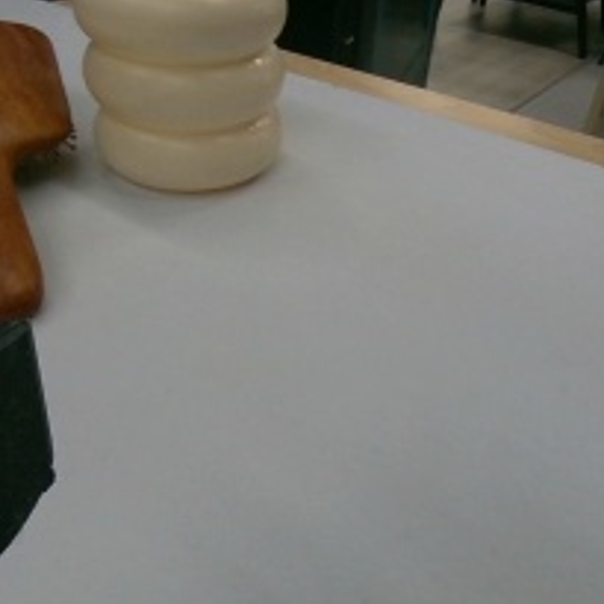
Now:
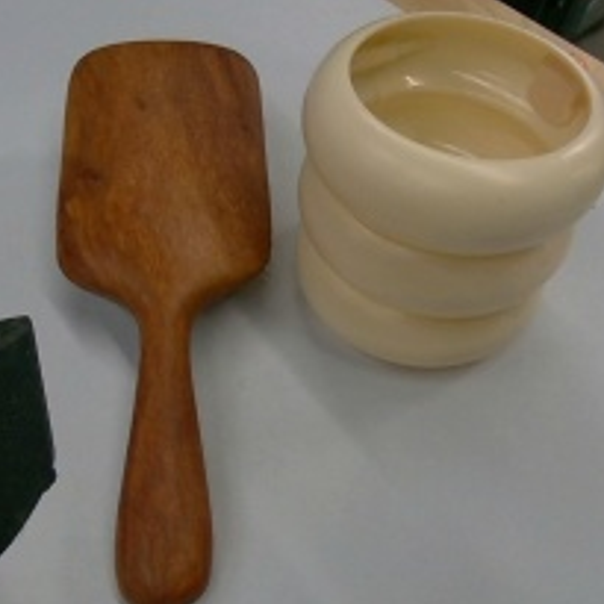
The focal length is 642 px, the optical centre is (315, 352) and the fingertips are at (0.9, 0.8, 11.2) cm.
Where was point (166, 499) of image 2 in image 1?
out of view
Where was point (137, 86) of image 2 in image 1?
out of view
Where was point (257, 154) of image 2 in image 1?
[54, 74]
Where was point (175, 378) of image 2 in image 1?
out of view
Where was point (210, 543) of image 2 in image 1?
[40, 270]
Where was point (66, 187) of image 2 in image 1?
out of view
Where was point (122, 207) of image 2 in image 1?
out of view
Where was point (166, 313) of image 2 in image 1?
out of view
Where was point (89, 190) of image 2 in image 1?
out of view
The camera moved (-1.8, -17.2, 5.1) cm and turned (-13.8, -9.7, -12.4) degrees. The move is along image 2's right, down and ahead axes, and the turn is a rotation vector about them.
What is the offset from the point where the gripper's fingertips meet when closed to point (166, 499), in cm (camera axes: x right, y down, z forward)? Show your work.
Match in image 1: out of view, so can't triangulate
Estimated depth ≈ 20.0 cm
Right of the camera = (x − centre x) × depth ÷ focal length = (166 − 315) × 20.0 ÷ 642 = -4.6 cm
Down from the camera = (y − centre y) × depth ÷ focal length = (499 − 352) × 20.0 ÷ 642 = 4.6 cm
Offset = (right, down, depth) − fingertips = (-4.6, 4.6, 20.0) − (0.9, 0.8, 11.2) = (-5.5, 3.8, 8.8) cm
Is that point where the fingertips would close? no
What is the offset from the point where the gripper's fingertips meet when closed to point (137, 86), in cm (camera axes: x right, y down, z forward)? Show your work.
Match in image 1: out of view, so can't triangulate
Estimated depth ≈ 26.4 cm
Right of the camera = (x − centre x) × depth ÷ focal length = (137 − 315) × 26.4 ÷ 642 = -7.3 cm
Down from the camera = (y − centre y) × depth ÷ focal length = (86 − 352) × 26.4 ÷ 642 = -10.9 cm
Offset = (right, down, depth) − fingertips = (-7.3, -10.9, 26.4) − (0.9, 0.8, 11.2) = (-8.2, -11.7, 15.2) cm
Is that point where the fingertips would close? no
